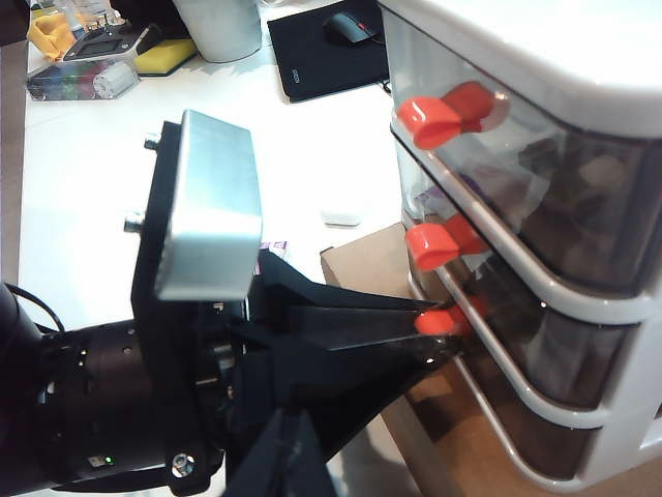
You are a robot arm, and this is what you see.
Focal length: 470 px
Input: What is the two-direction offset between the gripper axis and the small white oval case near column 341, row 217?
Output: Right 7 millimeters, down 132 millimeters
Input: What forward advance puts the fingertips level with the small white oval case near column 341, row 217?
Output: Approx. 340 millimeters
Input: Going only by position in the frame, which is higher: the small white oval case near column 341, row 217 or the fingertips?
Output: The small white oval case near column 341, row 217
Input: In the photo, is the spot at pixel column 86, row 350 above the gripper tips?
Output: Yes
